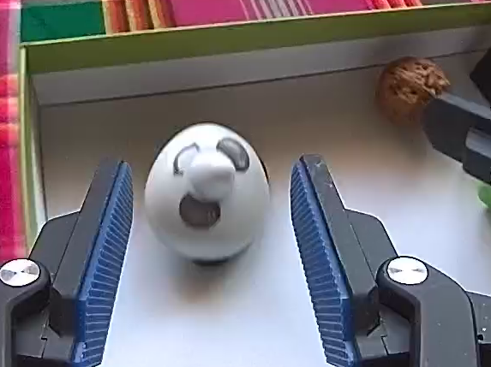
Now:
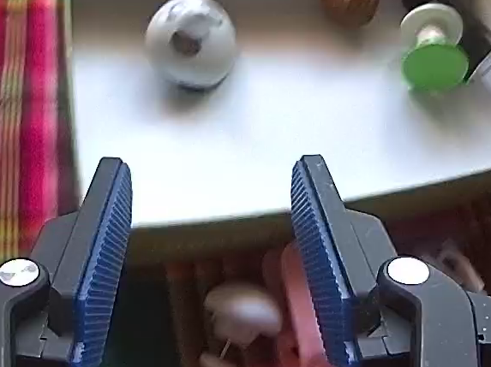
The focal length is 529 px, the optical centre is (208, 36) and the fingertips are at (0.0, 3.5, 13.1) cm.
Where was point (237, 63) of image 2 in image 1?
[268, 215]
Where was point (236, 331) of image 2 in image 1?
out of view
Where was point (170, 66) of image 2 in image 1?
[180, 240]
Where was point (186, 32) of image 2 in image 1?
[200, 193]
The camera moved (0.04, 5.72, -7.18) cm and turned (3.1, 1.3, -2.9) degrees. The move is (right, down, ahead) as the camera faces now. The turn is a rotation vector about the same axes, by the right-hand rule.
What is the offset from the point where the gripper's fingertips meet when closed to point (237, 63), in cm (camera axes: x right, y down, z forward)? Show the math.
Match in image 1: (268, 215)
Lens distortion: small
Without the rotation = (268, 215) rotated by (-3.1, -1.3, 2.9) degrees = (247, 250)
Disparity in y = 250 - 63 = 187 px
Pixels from centre = 250 - 36 = 214 px
Depth = (focal length · move down - pixels from centre · move ahead) / disparity = (529 · 5.72 - 214 · (-7.18)) / 187 = (3025.88 - (-1536.52)) / 187 = 4562.4 / 187 = 24.4 cm
Right of the camera = (x - centre x) · depth / focal length = (237 - 208) · 24.4 / 529 = 1.3 cm
Down from the camera = (y - centre y) · depth / focal length = (63 - 36) · 24.4 / 529 = 1.2 cm
Offset = (right, down, depth) - fingertips = (1.3, 1.2, 24.4) - (0.0, 3.5, 13.1) = (1.3, -2.3, 11.3) cm
Is that point where the fingertips would close? no
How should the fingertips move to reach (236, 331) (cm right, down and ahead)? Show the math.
Match in image 1: out of view, so can't triangulate
Depth by eye ≈ 14.5 cm
Right of the camera ≈ 0.9 cm
Down from the camera ≈ 9.1 cm
Offset = (right, down, depth) - fingertips = (0.9, 9.1, 14.5) - (0.0, 3.5, 13.1) = (0.9, 5.6, 1.4) cm
Is that point where the fingertips would close? no
